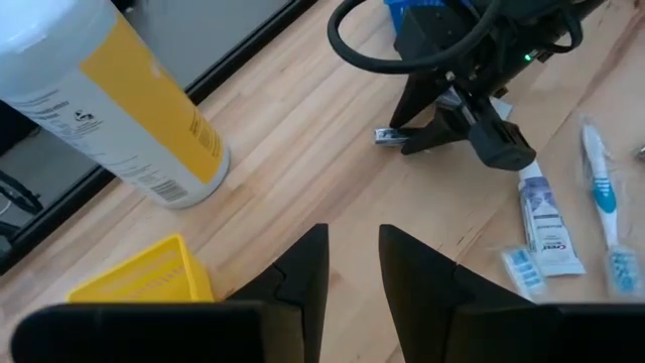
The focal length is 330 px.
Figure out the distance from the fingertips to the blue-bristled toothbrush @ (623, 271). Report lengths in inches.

10.1 inches

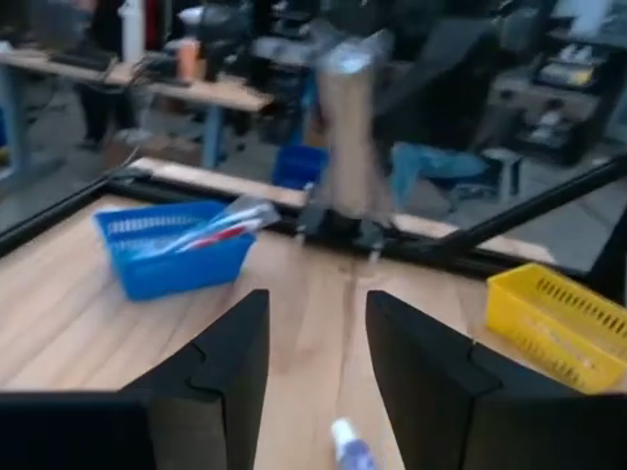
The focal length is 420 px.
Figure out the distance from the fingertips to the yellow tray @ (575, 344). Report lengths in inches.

17.0 inches

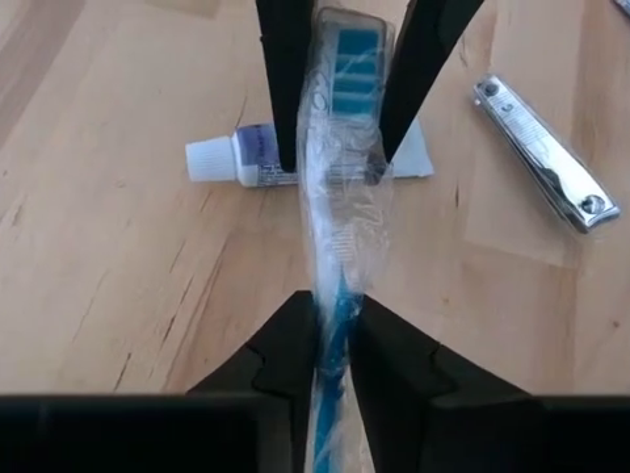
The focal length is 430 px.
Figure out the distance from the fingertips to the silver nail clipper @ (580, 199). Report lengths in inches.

4.8 inches

